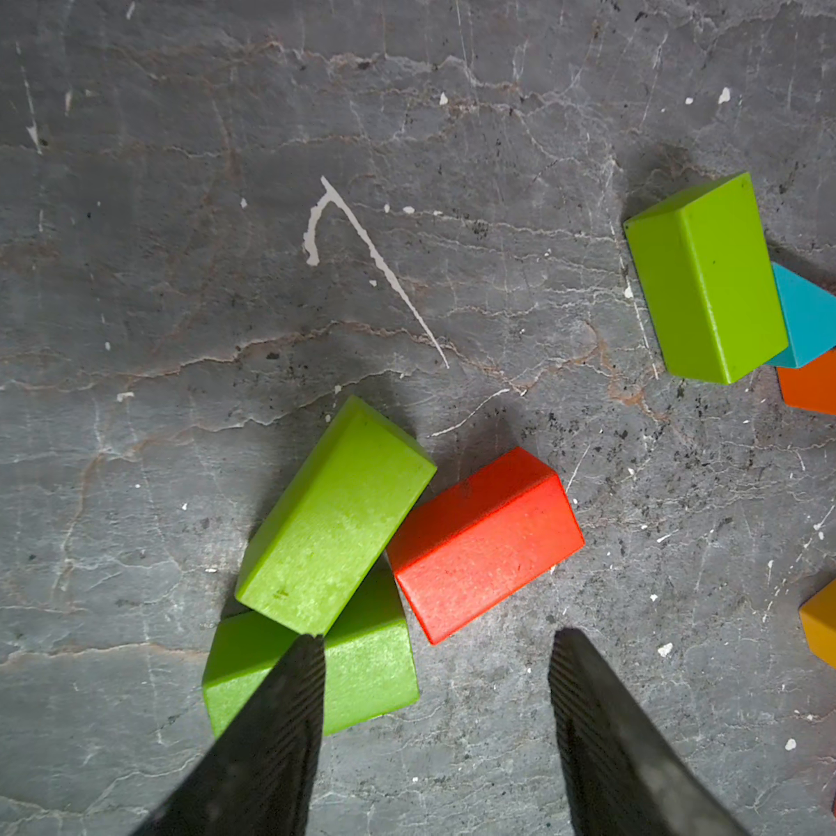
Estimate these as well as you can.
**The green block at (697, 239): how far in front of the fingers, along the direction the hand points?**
93 millimeters

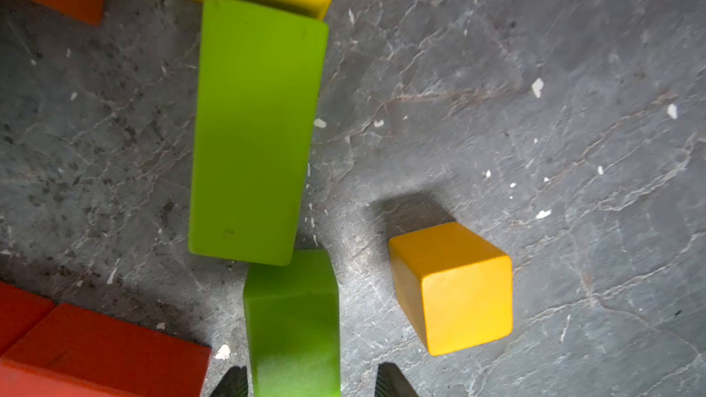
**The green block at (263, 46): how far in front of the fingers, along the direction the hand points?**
17 millimeters

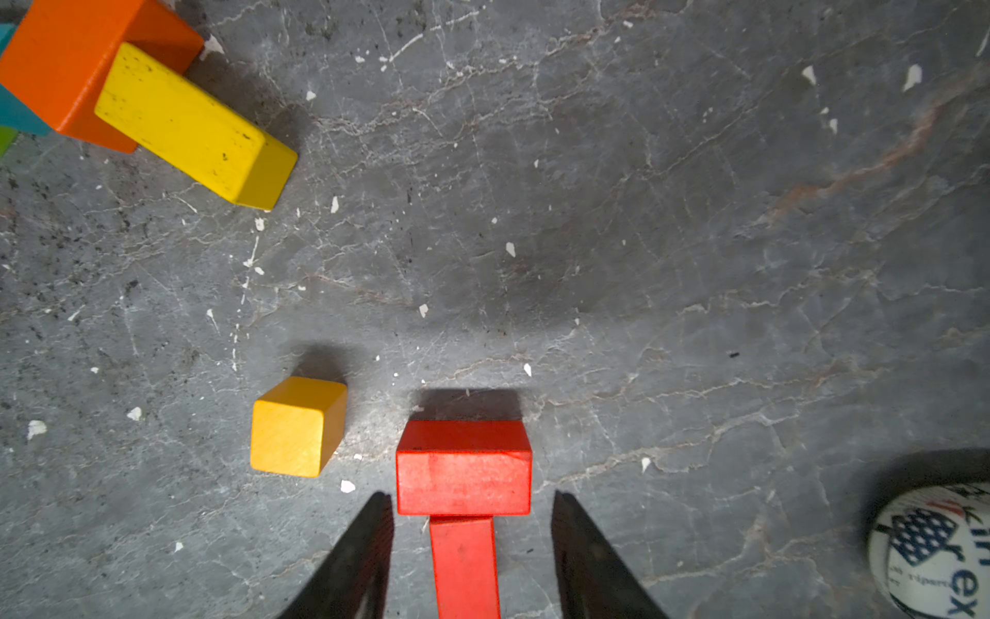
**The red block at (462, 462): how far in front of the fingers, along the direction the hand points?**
45 millimeters

